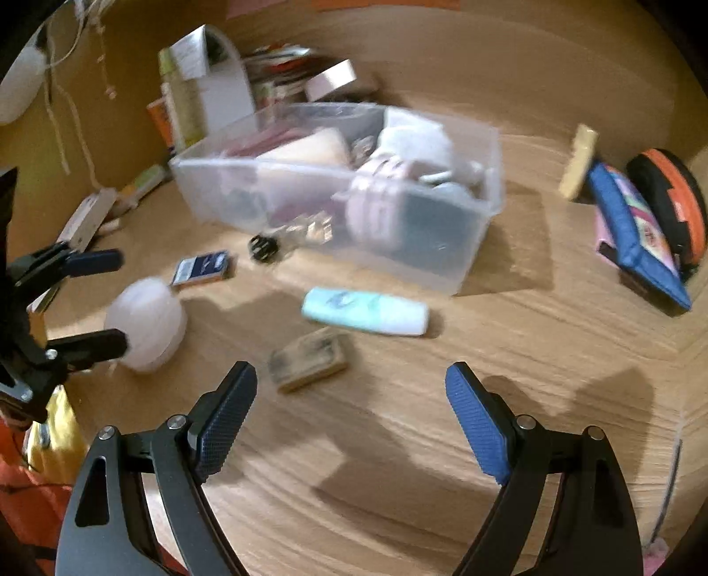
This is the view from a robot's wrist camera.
Please tell me how long the grubby eraser block at (315, 355) is.
My estimate is 41 millimetres.
